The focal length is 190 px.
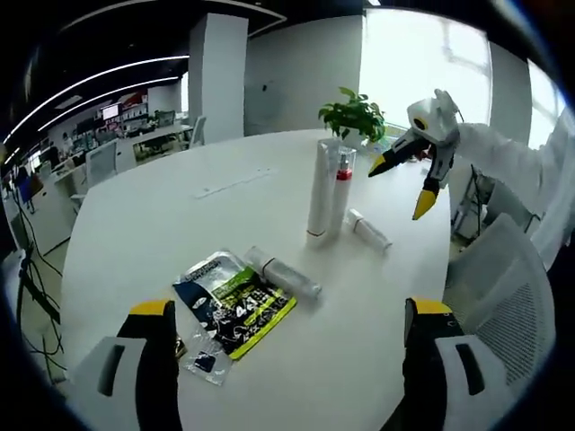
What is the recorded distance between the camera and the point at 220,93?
7.571ft

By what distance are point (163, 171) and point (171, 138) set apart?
2.907 metres

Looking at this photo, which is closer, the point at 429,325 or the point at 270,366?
the point at 429,325

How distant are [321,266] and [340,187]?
13.2 centimetres

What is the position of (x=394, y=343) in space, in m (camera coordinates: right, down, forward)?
(0.136, 0.168, 0.181)

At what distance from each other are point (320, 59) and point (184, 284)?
3.129 meters

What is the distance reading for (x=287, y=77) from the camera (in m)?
2.571

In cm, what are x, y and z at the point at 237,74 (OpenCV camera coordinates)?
(-84.2, -223.4, 230.1)

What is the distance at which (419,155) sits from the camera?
0.268 meters

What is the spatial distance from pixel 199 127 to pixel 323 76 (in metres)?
1.918

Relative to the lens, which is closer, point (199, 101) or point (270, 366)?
point (270, 366)

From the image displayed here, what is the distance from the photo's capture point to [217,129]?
8.518 feet

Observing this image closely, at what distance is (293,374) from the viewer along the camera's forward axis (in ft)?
0.514

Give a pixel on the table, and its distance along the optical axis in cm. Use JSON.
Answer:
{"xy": [180, 215], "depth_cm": 39.3}

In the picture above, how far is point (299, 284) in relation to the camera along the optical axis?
0.778 feet

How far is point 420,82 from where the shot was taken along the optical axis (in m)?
1.471

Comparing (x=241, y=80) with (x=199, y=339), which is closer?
(x=199, y=339)

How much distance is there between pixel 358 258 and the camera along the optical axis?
315 mm
